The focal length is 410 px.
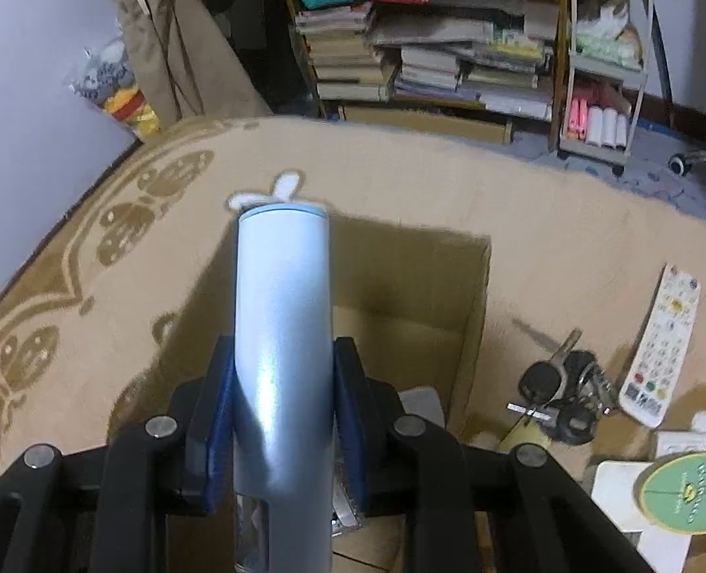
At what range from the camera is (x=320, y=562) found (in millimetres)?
99

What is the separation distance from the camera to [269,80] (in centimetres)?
108.7

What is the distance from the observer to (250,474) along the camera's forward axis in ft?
0.315

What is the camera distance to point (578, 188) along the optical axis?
34.1 centimetres

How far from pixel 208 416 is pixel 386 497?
0.135 ft

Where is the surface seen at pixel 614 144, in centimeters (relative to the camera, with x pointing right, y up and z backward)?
(66.0, 31.7, -81.2)

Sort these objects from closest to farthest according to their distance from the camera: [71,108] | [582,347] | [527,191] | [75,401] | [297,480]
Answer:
[297,480]
[582,347]
[75,401]
[527,191]
[71,108]

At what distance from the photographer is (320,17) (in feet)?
2.717

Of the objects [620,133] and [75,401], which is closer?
[75,401]

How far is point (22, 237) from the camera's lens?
904 mm

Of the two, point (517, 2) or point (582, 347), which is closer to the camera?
point (582, 347)

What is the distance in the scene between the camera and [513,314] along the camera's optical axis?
284mm

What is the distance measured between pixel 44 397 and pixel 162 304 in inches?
6.11

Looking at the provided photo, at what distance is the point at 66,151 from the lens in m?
0.937

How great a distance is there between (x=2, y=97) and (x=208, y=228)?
949 mm

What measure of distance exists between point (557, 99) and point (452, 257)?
2.842ft

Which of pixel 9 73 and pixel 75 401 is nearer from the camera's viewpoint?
pixel 75 401

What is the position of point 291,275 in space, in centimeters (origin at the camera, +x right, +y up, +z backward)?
(-1.6, 0.3, -10.5)

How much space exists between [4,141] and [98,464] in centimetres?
119.5

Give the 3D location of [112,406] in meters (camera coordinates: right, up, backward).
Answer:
(-0.190, -0.104, -0.281)

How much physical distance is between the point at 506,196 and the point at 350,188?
0.148 m

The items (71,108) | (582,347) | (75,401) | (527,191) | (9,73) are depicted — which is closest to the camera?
(582,347)

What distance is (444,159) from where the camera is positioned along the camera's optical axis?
385 mm
